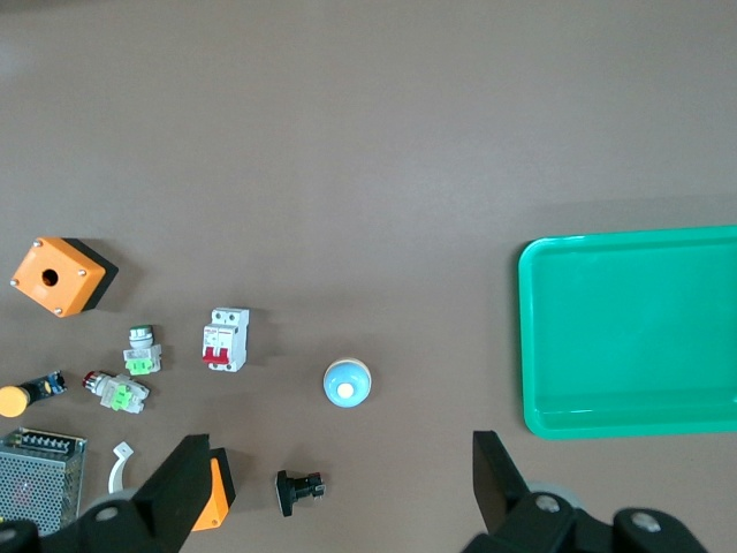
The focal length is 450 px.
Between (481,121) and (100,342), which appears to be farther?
(100,342)

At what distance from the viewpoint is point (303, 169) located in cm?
58.5

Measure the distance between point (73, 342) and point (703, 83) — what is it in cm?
90.3

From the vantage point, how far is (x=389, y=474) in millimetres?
617

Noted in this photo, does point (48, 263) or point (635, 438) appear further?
point (635, 438)

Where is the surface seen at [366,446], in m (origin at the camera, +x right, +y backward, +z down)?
(-0.006, -0.615, 0.232)

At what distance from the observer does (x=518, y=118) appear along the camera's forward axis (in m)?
0.570

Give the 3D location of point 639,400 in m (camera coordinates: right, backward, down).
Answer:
(0.361, -0.595, 0.164)

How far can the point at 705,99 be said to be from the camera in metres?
0.561

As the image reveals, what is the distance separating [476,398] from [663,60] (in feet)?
1.627

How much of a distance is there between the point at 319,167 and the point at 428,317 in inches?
9.64

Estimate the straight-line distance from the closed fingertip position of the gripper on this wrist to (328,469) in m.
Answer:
0.503

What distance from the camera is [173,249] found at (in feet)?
1.969

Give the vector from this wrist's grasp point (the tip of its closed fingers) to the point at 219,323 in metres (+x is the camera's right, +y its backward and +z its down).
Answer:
(-0.181, -0.397, -0.003)

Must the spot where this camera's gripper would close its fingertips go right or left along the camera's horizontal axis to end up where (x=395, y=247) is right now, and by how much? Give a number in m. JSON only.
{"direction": "right", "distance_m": 0.043}

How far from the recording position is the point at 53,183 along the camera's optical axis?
0.598 metres

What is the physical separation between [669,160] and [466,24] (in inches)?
12.34

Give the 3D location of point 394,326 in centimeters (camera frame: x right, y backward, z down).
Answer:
(3.1, -59.9, 6.5)

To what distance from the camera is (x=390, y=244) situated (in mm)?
590

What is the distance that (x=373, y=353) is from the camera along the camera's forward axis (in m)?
0.603

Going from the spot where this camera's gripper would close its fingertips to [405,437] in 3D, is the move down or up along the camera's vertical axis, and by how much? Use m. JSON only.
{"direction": "down", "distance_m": 0.159}

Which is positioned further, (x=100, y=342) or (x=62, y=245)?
(x=100, y=342)

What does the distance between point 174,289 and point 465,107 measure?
1.497 feet

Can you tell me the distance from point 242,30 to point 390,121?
0.226 metres

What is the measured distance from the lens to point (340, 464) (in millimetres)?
619
